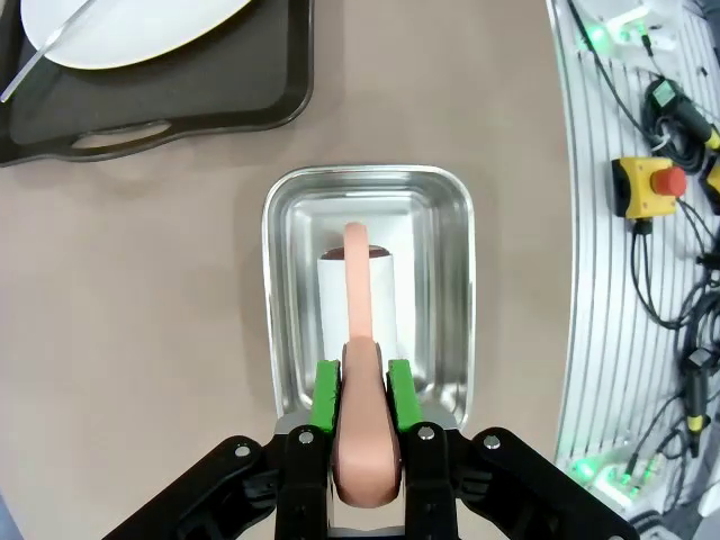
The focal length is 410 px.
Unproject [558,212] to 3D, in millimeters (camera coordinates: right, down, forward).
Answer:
(165, -53, 308)

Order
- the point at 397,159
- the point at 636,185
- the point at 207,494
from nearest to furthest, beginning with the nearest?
the point at 207,494, the point at 397,159, the point at 636,185

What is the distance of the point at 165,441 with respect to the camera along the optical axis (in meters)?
0.292

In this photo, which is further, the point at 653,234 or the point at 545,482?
the point at 653,234

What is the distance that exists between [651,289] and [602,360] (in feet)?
0.442

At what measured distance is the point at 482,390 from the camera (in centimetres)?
31.9

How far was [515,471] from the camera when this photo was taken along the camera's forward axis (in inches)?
3.49

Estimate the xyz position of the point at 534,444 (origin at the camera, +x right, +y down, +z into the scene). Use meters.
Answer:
(0.164, 0.157, 0.334)

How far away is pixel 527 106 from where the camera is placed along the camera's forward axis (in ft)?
0.964

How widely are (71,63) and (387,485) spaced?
33.5cm

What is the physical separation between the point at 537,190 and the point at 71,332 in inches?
15.51

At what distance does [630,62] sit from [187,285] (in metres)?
0.643

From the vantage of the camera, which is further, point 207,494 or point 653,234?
point 653,234

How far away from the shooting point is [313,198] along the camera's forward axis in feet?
0.911

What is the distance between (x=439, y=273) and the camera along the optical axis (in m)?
0.289

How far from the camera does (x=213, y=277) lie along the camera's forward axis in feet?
0.925

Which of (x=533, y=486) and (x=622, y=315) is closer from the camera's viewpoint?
(x=533, y=486)

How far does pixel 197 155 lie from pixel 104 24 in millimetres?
139

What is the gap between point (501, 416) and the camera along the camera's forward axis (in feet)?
1.067

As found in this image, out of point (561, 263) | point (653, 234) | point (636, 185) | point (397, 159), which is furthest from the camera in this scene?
point (653, 234)

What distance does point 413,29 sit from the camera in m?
0.276

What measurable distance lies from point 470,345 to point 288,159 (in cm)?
17.7

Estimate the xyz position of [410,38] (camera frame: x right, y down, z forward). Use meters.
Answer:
(0.039, -0.183, 0.277)
